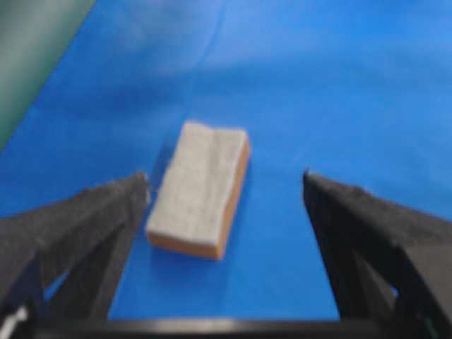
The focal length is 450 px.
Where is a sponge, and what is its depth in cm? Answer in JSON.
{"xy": [201, 188], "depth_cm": 31.5}
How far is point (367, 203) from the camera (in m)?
0.12
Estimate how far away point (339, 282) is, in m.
0.13
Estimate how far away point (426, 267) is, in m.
0.09
